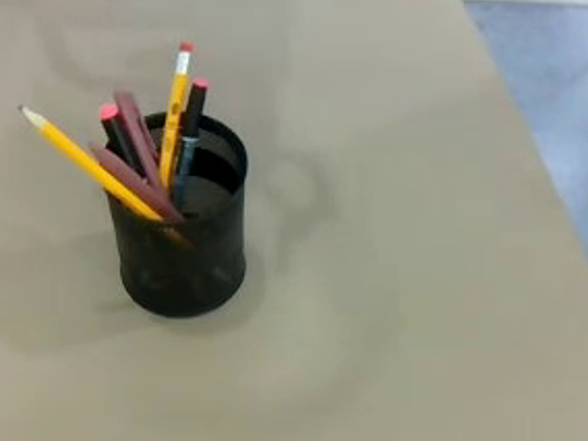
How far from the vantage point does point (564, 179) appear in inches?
75.13

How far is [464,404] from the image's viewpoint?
0.44 metres

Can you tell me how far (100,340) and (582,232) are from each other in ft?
5.24

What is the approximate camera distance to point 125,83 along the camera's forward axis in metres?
0.59

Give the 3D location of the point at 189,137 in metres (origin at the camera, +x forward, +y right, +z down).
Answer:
(0.416, -0.058, -0.047)

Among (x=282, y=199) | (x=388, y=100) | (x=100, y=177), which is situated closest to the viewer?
(x=100, y=177)

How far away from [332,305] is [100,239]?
16.2 cm

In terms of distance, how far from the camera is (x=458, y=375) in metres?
0.45

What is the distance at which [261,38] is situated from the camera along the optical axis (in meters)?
0.64

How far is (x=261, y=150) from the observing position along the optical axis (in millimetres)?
559

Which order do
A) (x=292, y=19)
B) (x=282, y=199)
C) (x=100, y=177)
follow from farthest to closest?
(x=292, y=19), (x=282, y=199), (x=100, y=177)

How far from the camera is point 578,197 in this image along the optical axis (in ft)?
6.13

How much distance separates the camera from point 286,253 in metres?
0.50

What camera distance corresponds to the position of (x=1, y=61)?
0.61 m

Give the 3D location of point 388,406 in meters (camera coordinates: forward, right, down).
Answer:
(0.437, 0.057, 0.110)

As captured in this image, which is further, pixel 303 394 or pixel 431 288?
pixel 431 288

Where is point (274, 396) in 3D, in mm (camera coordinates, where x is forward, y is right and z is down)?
(436, -11, 104)

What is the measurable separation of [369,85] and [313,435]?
30.5 cm

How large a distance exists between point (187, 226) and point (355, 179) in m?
0.18

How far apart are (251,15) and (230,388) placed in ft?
1.19

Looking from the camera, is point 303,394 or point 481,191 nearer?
point 303,394

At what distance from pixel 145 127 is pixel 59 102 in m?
0.18

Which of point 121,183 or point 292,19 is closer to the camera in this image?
point 121,183
